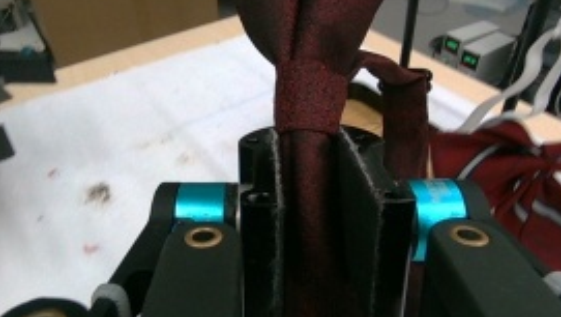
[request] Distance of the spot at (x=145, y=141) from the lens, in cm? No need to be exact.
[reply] Approximately 40 cm.
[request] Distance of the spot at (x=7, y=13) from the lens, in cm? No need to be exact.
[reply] Approximately 179 cm.
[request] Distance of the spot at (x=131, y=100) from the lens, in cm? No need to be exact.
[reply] Approximately 45 cm.
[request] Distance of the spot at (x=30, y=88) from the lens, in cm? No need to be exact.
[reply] Approximately 48 cm.
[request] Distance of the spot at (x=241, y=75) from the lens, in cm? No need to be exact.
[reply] Approximately 48 cm.
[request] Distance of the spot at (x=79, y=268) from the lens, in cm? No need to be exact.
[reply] Approximately 29 cm.
